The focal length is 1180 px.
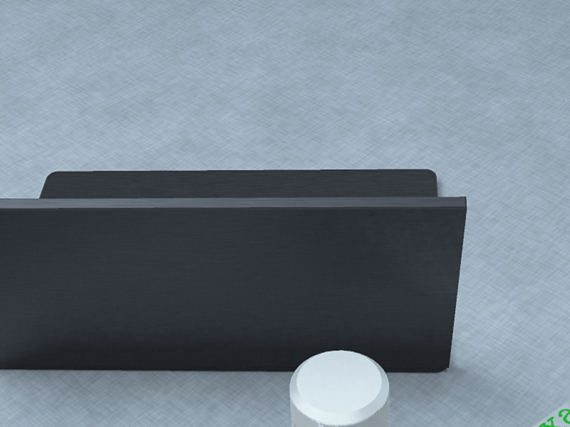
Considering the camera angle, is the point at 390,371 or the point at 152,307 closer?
the point at 152,307

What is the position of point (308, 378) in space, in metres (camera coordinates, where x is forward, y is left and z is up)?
(0.627, -0.012, -0.088)

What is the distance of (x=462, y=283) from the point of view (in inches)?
34.48

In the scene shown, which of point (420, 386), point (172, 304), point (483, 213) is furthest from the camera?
point (483, 213)

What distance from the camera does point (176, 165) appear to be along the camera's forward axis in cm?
101.1

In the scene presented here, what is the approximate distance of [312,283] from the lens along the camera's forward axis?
0.708 m

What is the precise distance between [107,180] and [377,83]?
276 millimetres

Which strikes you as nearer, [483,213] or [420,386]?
[420,386]

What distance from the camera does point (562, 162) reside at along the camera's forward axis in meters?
0.985

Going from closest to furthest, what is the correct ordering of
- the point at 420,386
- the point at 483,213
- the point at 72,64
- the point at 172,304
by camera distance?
the point at 172,304, the point at 420,386, the point at 483,213, the point at 72,64

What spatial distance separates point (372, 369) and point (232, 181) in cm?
36.8

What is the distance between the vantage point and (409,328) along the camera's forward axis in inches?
29.63

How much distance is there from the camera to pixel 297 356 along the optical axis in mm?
794

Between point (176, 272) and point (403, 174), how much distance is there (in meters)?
0.315

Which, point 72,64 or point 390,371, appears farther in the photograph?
point 72,64

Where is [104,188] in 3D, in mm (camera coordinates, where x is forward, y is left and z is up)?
(970, 149, 20)

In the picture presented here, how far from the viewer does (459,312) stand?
85.2 cm

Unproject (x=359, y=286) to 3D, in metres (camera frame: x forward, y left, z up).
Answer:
(0.708, -0.045, -0.044)

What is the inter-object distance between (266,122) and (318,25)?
6.91 inches

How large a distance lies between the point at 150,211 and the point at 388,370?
0.242 m

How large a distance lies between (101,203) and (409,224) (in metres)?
0.170

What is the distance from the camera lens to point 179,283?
28.13 inches

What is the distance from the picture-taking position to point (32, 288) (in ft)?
2.386
